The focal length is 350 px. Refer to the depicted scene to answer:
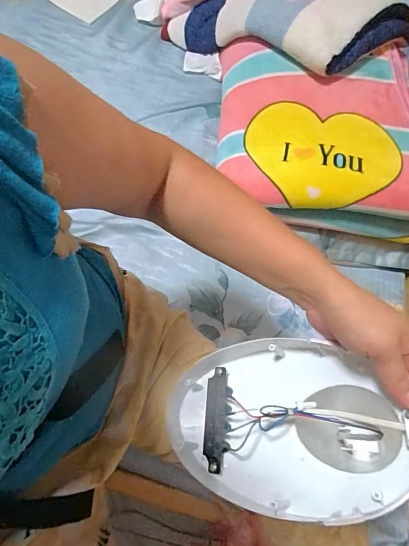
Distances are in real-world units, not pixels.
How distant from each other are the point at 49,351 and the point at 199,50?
0.843 metres

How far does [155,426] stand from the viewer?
459mm

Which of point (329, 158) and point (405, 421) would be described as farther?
point (329, 158)

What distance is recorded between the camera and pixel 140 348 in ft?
1.503

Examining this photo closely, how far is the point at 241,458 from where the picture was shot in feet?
1.253

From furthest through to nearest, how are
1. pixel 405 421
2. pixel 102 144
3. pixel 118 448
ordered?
pixel 118 448, pixel 405 421, pixel 102 144

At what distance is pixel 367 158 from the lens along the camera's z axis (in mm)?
628

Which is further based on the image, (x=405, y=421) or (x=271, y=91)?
(x=271, y=91)

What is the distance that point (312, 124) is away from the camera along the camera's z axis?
65.7cm

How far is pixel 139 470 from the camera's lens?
582 millimetres

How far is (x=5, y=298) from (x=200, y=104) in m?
0.722

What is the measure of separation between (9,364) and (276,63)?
0.732 m

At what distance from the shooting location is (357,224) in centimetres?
66.3

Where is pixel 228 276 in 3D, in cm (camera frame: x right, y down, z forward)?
(4.4, 0.2, 68.8)

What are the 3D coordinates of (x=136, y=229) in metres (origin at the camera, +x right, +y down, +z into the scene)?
(-0.135, -0.087, 0.680)

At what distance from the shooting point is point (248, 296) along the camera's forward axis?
2.224ft

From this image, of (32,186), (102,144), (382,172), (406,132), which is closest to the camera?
(32,186)

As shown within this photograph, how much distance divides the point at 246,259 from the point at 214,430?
0.180 m

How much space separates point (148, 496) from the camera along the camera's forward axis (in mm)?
574

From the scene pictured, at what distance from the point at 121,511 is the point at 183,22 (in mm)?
1020

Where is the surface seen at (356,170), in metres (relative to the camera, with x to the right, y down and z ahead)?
(0.266, -0.183, 0.622)

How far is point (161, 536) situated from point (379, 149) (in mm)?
711

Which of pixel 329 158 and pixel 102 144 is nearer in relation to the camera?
pixel 102 144
